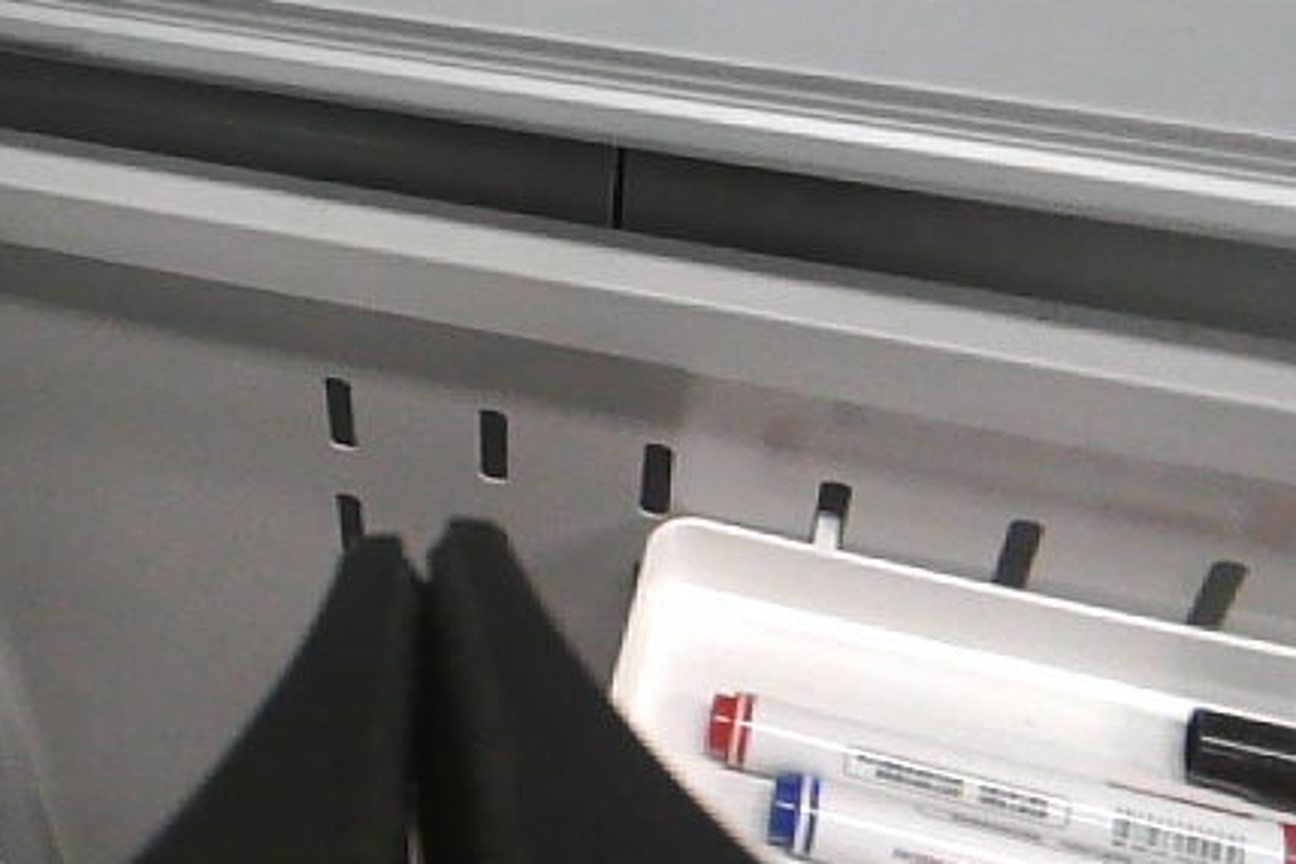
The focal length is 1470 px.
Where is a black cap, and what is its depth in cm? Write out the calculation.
Position in the image: (1288, 768)
Opposite edges: (1265, 804), (1281, 727)
Size in pixels = √((1281 - 1265)² + (804 - 727)²) = 79 px
Real size ≈ 1.6 cm
Depth = focal length × real size / size in pixels = 1470 × 1.6 / 79 = 29.8 cm
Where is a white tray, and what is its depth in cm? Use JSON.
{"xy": [1007, 675], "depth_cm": 33.3}
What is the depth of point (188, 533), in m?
0.419
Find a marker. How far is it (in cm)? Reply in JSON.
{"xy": [759, 735], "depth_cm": 32.1}
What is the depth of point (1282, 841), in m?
0.297
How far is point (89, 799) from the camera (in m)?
0.532
